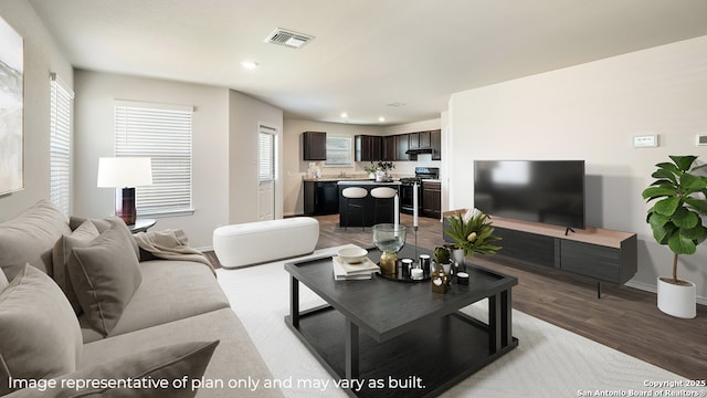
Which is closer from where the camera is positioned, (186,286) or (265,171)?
(186,286)

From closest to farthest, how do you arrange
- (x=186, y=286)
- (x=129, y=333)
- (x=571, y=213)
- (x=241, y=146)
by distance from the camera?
(x=129, y=333), (x=186, y=286), (x=571, y=213), (x=241, y=146)

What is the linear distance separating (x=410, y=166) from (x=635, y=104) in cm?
556

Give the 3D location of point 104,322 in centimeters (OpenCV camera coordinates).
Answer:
(-114, 56, 147)

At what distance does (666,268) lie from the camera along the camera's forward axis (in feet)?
10.1

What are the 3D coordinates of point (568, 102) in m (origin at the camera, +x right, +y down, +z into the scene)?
(2.48, -1.12, 3.71)

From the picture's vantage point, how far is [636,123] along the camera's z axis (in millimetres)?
3223

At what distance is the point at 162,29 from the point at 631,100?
175 inches

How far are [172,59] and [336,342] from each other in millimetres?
3310

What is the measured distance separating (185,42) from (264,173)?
3.40 meters

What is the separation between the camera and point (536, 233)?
137 inches

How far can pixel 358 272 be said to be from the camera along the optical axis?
2145 millimetres

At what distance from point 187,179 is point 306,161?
3.94 metres

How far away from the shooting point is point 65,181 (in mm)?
3512

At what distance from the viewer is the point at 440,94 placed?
5062mm

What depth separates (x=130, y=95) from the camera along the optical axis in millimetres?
4105

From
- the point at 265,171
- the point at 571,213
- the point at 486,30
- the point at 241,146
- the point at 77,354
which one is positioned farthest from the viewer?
the point at 265,171

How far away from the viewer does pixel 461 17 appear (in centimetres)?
248

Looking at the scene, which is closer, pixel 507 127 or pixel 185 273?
pixel 185 273

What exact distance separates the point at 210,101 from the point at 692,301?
18.5 feet

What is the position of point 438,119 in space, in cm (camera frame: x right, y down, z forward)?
(200, -187, 760)

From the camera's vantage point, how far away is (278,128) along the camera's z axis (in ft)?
20.9

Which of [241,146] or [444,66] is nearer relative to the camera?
[444,66]
